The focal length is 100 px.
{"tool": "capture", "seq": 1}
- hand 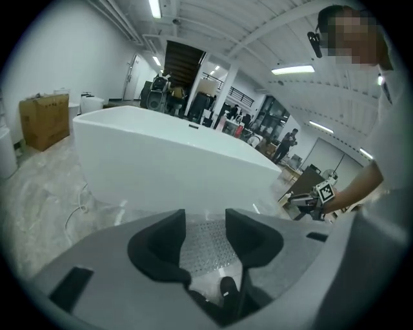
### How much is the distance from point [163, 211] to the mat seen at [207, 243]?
Approx. 39.7 cm

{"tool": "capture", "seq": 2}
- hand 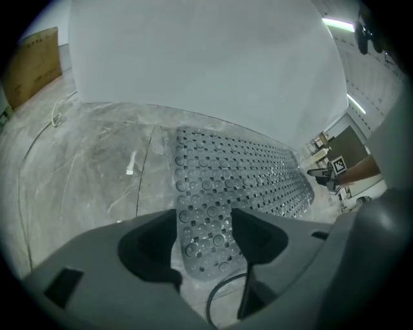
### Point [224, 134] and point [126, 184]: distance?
Approx. 31.0 cm

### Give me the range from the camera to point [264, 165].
Approx. 32.7 cm

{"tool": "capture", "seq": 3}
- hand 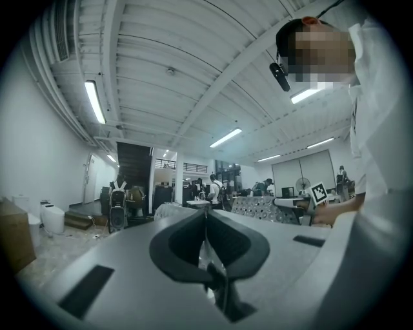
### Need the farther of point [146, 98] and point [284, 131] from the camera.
Point [284, 131]

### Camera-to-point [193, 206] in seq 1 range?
Approx. 71.4 cm

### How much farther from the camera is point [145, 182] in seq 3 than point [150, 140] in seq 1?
319.6 cm

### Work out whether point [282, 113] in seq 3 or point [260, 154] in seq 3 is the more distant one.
Point [260, 154] in seq 3

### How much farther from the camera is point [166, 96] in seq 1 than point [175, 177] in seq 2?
180.0 cm

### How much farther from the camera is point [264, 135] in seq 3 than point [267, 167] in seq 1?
234.5 cm

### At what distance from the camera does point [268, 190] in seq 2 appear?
Approx. 27.4 cm

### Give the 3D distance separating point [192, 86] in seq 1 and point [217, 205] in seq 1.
Approx. 385.7 cm

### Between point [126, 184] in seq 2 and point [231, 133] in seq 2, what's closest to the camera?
Point [126, 184] in seq 2

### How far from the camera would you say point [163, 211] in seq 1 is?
Approx. 66.3 cm

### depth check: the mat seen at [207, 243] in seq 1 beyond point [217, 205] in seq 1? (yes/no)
No

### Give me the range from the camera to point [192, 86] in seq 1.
Approx. 298.9 cm

